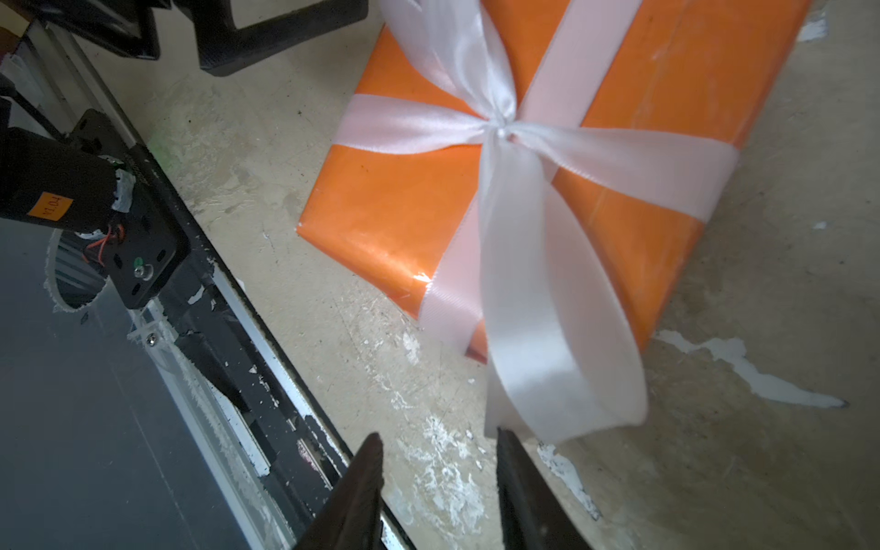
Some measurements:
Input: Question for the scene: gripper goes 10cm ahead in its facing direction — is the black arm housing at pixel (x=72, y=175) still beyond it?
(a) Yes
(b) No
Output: a
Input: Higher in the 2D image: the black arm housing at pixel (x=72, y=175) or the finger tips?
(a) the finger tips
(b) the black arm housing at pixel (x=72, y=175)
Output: b
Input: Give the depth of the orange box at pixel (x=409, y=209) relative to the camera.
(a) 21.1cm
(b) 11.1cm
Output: b
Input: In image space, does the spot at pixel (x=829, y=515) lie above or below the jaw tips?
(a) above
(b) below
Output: b
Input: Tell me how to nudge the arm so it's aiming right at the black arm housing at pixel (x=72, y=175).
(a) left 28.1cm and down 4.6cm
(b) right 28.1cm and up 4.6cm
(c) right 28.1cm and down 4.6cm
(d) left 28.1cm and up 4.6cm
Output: d
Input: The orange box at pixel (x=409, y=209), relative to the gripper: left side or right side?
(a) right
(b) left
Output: b
